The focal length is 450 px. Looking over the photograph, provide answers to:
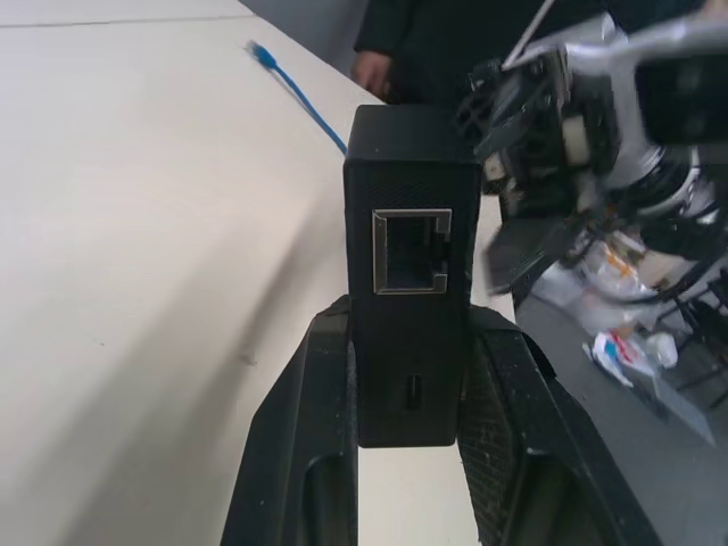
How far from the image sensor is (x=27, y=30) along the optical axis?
271 mm

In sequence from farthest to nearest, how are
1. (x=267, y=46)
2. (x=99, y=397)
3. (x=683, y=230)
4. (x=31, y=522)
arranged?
(x=267, y=46), (x=683, y=230), (x=99, y=397), (x=31, y=522)

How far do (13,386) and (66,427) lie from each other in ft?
0.068

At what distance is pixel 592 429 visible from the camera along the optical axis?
6.0 centimetres

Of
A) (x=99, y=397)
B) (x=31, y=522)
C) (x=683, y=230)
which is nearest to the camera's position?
(x=31, y=522)

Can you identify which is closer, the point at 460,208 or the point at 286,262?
the point at 460,208

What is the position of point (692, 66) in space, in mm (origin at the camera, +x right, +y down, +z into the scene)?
(118, -75, 159)

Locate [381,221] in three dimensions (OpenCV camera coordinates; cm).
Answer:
(0.3, -0.9, 7.6)

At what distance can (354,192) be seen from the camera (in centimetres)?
7.5

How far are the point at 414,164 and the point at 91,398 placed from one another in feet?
0.449

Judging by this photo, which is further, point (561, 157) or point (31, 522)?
point (561, 157)

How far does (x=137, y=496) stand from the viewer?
13.5cm

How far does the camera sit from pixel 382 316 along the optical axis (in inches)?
3.16

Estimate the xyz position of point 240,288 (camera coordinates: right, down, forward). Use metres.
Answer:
(-0.060, 0.007, 0.218)

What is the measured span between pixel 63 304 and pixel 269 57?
354mm

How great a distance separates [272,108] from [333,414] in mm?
369

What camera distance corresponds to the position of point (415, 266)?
0.253ft

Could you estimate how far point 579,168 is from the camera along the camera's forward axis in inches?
7.41

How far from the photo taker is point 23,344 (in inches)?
5.80

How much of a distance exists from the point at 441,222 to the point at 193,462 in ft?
0.414

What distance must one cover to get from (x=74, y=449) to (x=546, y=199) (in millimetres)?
196

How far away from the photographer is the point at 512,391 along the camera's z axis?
65 mm

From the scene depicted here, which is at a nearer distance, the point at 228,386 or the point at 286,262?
the point at 228,386
